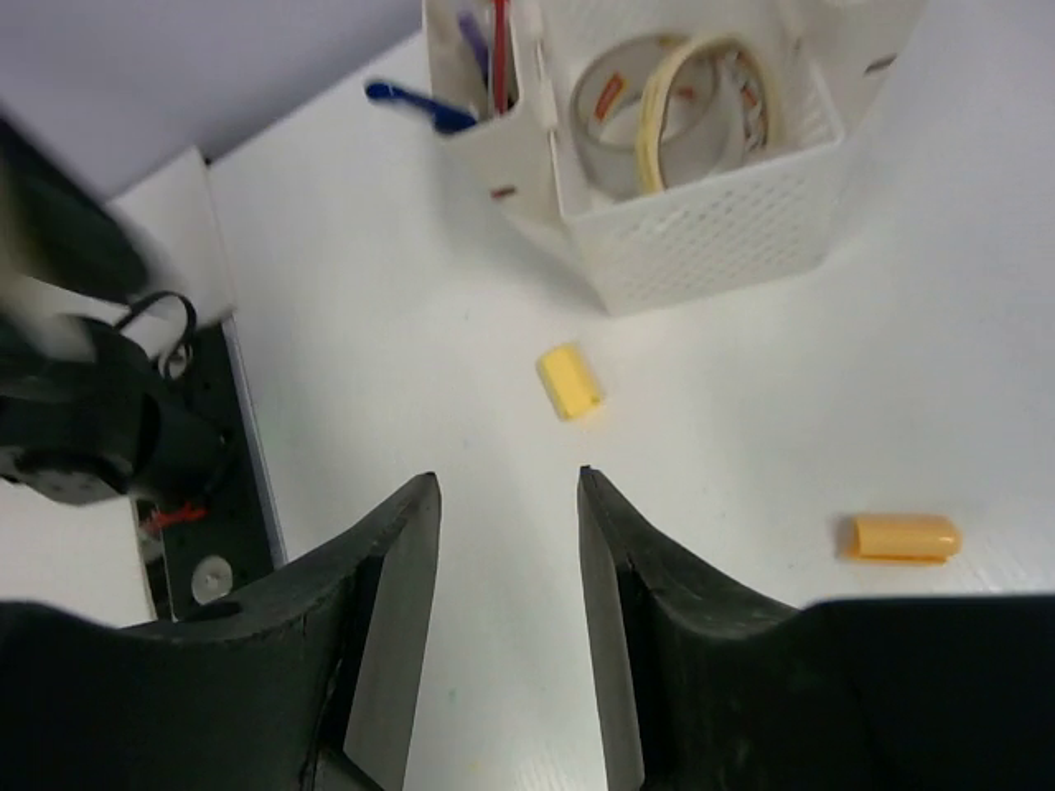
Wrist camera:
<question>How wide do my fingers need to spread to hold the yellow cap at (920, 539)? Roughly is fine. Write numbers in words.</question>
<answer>Two centimetres</answer>
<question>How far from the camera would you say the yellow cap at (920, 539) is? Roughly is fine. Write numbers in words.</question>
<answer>Twenty-seven centimetres</answer>
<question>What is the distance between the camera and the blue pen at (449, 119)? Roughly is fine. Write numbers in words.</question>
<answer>Twenty-nine centimetres</answer>
